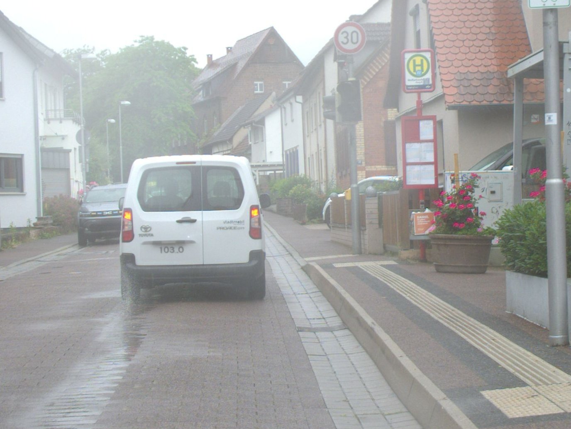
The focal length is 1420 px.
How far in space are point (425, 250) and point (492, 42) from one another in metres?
6.04

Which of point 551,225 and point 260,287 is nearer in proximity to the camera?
point 551,225

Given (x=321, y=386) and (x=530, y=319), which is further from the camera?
(x=530, y=319)

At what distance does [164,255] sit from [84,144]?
157ft

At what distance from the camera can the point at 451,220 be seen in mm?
18360

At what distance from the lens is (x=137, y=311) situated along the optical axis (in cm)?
1616

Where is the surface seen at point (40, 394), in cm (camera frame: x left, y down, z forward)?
(172, 125, 998)

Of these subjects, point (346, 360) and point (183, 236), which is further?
point (183, 236)

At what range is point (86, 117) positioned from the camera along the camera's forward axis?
6385cm

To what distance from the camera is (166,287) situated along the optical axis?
17.0 meters

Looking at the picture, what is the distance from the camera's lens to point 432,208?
21.2 m

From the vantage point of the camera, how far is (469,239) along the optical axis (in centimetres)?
1779

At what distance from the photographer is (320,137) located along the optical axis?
3060 inches

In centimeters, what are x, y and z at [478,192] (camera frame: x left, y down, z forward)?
(-245, -28, 1808)

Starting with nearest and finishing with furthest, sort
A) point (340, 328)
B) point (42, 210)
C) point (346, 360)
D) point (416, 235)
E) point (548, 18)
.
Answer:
point (346, 360), point (340, 328), point (416, 235), point (548, 18), point (42, 210)

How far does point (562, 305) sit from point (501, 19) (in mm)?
16040

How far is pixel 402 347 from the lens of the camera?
11.1 metres

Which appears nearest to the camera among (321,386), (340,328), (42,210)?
(321,386)

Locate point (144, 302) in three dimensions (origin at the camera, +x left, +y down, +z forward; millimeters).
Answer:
(1656, 1024, 16642)

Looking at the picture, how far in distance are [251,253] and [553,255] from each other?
625 centimetres

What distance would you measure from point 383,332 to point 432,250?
9141 mm

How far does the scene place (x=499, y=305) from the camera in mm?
13540

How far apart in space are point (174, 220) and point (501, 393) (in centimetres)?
856
